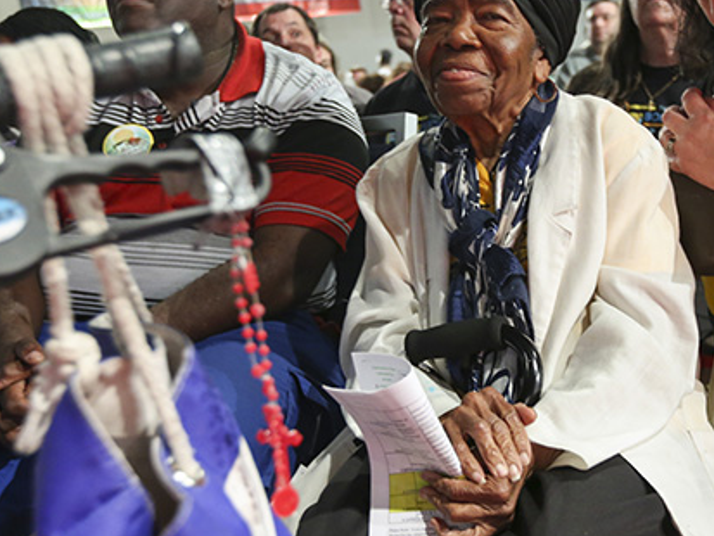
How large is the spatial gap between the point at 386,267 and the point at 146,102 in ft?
2.33

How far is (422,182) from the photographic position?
176cm

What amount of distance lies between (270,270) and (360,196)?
217mm

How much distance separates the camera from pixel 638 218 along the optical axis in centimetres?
156

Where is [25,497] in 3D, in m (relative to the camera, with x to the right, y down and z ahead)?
(-0.53, 0.37, 1.67)

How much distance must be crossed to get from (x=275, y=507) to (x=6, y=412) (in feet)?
3.28

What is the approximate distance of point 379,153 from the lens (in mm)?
2500

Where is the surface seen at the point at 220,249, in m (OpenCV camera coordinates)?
(-0.26, -0.03, 1.92)

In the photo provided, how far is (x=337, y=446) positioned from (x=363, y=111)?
2.25 meters

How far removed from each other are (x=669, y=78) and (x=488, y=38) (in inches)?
55.8

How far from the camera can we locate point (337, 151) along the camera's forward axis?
198 cm

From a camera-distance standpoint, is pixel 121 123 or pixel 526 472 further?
pixel 121 123

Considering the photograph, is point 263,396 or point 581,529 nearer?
point 581,529

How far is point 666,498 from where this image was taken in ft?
4.60

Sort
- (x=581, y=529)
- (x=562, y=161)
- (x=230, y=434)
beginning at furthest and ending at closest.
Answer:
1. (x=562, y=161)
2. (x=581, y=529)
3. (x=230, y=434)

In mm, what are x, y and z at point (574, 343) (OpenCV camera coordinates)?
(357, 123, 1578)

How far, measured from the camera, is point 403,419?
127 centimetres

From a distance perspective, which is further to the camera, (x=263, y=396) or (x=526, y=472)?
(x=263, y=396)

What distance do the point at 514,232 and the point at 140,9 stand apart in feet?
3.30

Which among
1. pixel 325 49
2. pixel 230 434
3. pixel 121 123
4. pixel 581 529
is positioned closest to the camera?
pixel 230 434

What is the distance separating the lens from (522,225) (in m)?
1.63

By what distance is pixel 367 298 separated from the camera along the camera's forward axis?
1767 millimetres

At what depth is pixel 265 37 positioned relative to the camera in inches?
193
